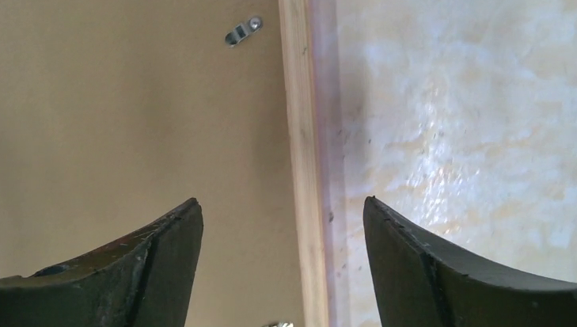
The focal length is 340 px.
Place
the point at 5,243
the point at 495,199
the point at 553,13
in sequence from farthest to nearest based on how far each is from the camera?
the point at 5,243, the point at 495,199, the point at 553,13

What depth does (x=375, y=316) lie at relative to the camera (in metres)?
0.232

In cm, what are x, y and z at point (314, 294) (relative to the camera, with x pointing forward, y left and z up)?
(23.5, -1.8, -9.0)

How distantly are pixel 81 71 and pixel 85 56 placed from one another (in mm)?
10

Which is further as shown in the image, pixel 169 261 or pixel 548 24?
pixel 548 24

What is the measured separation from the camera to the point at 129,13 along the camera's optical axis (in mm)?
204

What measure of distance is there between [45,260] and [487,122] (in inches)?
12.80

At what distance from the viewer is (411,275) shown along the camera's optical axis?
0.298ft

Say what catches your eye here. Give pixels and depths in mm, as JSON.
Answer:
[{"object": "board", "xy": [115, 107], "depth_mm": 223}]

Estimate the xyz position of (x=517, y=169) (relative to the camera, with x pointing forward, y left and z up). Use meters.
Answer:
(0.192, -0.130, -0.003)

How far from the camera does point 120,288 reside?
0.076 meters

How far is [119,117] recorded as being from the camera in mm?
224

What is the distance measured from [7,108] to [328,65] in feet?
0.729

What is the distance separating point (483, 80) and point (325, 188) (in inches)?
4.24

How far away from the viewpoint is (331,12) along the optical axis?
187 mm

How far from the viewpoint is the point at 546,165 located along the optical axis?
18.8 centimetres

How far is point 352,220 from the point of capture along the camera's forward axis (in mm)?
216

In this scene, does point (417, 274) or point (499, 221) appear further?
point (499, 221)
